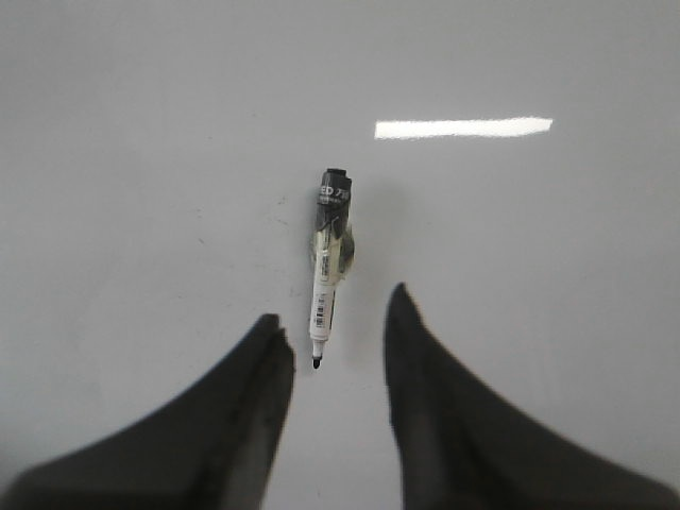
nearer of point x=442, y=408 and point x=424, y=65:
point x=442, y=408
nearer of point x=478, y=394 and point x=23, y=315:
point x=478, y=394
nearer of point x=282, y=440 and point x=488, y=477:
point x=488, y=477
point x=378, y=363 depth from viewpoint (centimetres):
37
